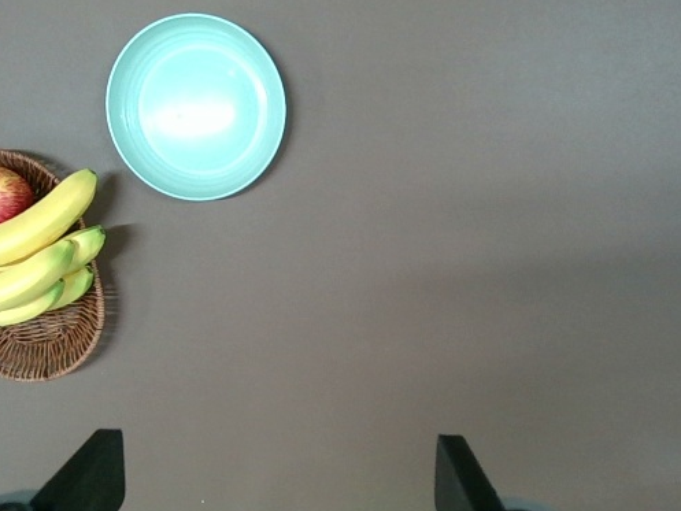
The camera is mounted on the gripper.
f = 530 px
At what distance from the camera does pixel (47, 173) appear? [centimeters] 57
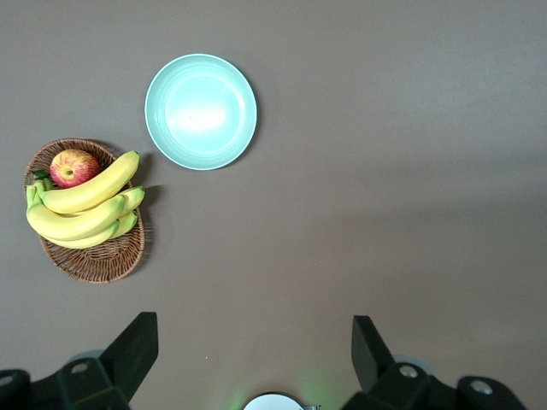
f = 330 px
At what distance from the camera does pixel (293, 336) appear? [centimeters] 69
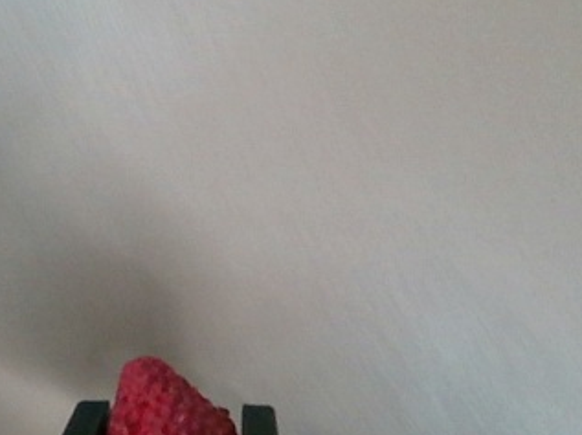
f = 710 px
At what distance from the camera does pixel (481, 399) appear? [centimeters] 20
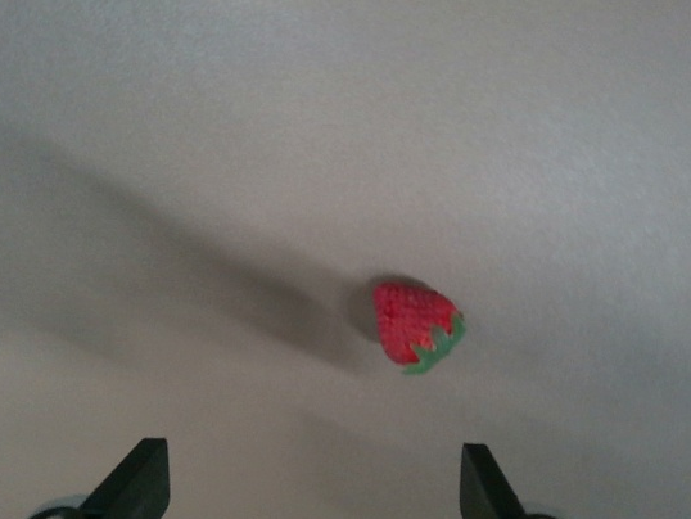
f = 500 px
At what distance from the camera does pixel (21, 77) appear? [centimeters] 18
